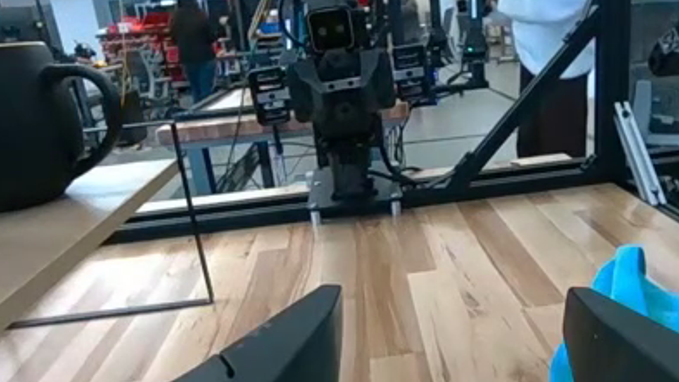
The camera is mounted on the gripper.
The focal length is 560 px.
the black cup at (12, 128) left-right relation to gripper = left
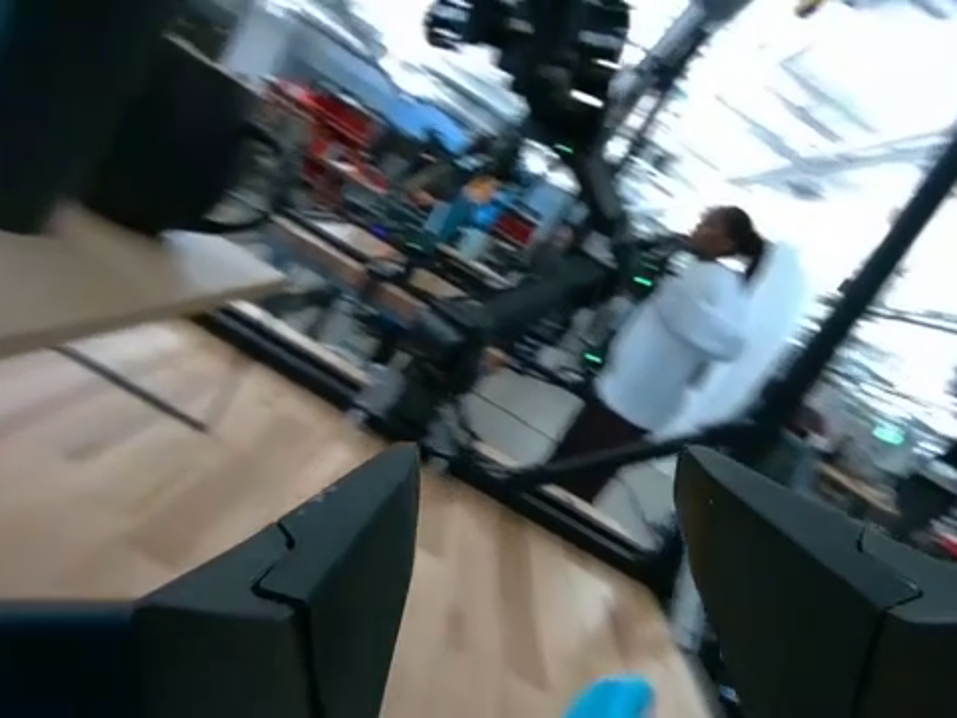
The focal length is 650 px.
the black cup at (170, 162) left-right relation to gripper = left
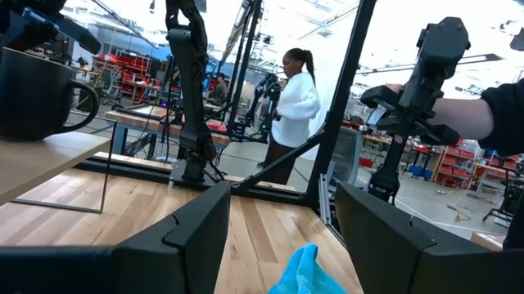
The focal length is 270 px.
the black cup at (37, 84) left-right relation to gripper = left
